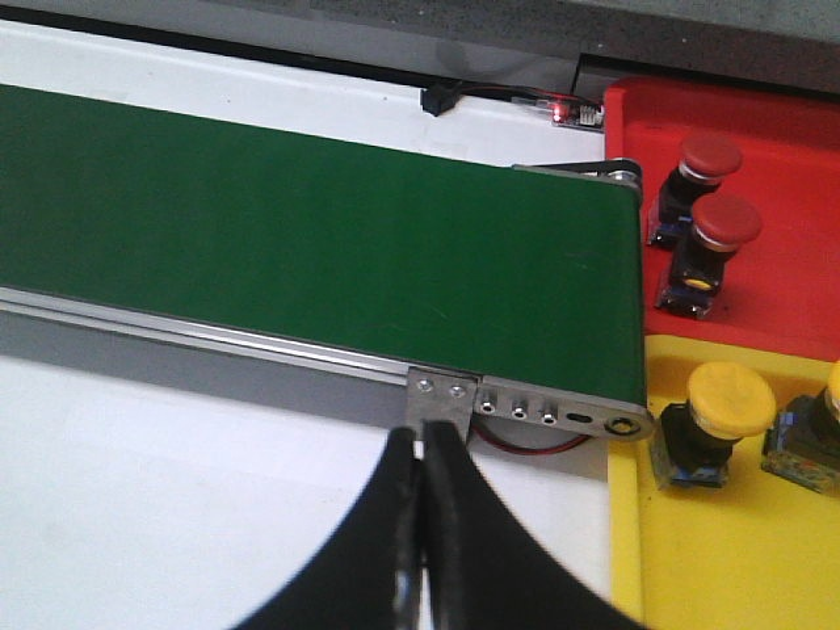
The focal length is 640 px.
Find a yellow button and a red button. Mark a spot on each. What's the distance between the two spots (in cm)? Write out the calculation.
Yellow button: pixel (733, 400), depth ≈ 28.7 cm
Red button: pixel (710, 154), depth ≈ 39.4 cm
Gap in the image plane ≈ 13.9 cm
Depth gap = 39.4 - 28.7 = 10.7 cm
Total distance = √(gap in the image plane² + depth gap²) = √(13.9² + 10.7²) = 17.5 cm
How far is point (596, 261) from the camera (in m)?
0.35
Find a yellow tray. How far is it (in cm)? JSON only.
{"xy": [742, 557], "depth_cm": 31.7}
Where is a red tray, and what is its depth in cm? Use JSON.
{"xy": [777, 305], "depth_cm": 42.1}
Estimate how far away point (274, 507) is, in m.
0.33
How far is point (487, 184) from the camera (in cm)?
38.1
